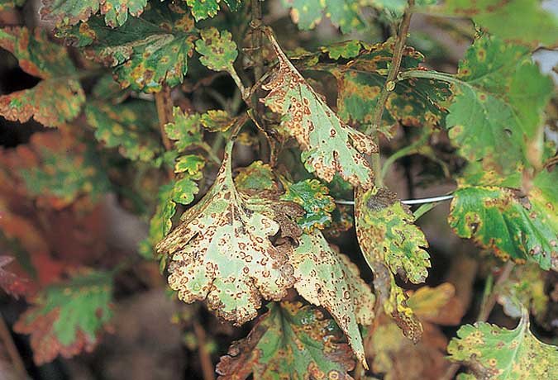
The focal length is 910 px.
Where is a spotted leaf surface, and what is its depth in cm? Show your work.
Location: (226, 253)
Edge pixels: (228, 144), (246, 320)
Size in pixels = sqrt((246 - 228)^2 + (320 - 144)^2) = 177 px
True size: about 6.5 cm
Distance = focal length * true size / size in pixels = 910 * 6.5 / 177 = 33.4 cm
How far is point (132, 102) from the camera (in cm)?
46.0
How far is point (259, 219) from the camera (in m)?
0.342
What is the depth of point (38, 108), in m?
0.408
